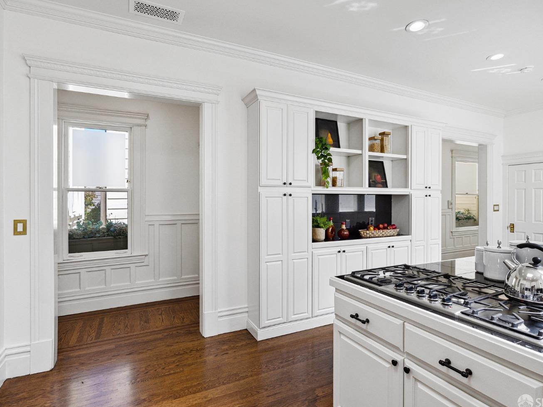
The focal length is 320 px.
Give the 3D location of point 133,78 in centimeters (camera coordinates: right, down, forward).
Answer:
(-123, -111, 284)

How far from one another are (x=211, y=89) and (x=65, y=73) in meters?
1.22

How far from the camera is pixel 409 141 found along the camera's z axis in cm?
399

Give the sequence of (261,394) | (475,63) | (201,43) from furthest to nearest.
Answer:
(475,63), (201,43), (261,394)

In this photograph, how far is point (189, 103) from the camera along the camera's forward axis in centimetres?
319

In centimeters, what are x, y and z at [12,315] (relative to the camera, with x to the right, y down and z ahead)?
(-200, 87, 248)

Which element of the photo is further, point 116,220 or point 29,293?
point 116,220

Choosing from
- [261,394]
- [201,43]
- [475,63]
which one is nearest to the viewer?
[261,394]

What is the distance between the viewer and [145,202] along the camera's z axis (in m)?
4.23

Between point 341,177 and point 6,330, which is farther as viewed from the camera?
point 341,177

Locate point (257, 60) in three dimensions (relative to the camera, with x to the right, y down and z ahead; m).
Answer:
(-0.15, -1.53, 3.43)

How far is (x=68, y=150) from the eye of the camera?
3875mm

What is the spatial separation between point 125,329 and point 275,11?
337 cm

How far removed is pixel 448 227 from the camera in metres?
6.97

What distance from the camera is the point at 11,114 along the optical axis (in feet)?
8.09

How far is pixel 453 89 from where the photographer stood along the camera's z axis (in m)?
4.57

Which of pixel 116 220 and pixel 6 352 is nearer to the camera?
pixel 6 352

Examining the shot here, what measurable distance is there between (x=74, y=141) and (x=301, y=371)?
3.64 meters

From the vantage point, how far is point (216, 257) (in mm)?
3220

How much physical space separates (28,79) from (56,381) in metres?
2.32

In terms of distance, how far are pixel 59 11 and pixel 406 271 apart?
3.27m

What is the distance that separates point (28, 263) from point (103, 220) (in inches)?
65.1

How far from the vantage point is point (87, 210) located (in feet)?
13.3
